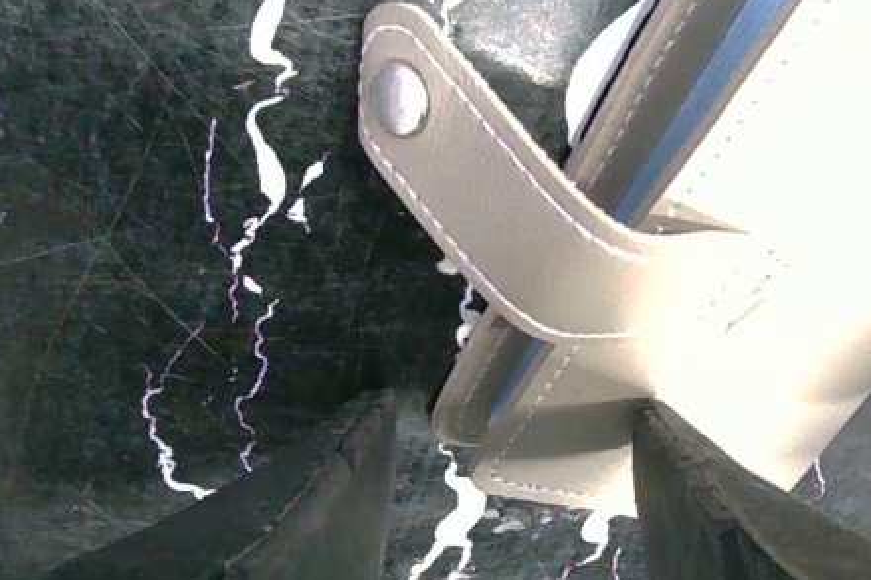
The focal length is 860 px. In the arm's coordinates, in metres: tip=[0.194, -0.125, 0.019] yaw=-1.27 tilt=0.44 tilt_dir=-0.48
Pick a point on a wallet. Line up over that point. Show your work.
Wallet: pixel (868, 169)
Where the gripper would land: (509, 416)
Offset right in the picture ≈ 0.049 m
Offset up in the picture ≈ 0.048 m
Picture right, in the arm's axes = (cos(yaw), sin(yaw)) = (cos(-1.27), sin(-1.27)) = (0.296, -0.955)
Picture up, in the arm's axes = (-sin(yaw), cos(yaw)) = (0.955, 0.296)
Move = offset right × picture right + offset up × picture up = 0.049 × (0.296, -0.955) + 0.048 × (0.955, 0.296) = (0.060, -0.033) m
Target = tip + move = (0.194, -0.125) + (0.060, -0.033) = (0.254, -0.158) m
Length of the move = √(0.060² + (-0.033)²) = 0.068 m
Already lined up (within 0.02 m)? 0.068 ≥ 0.02, so no
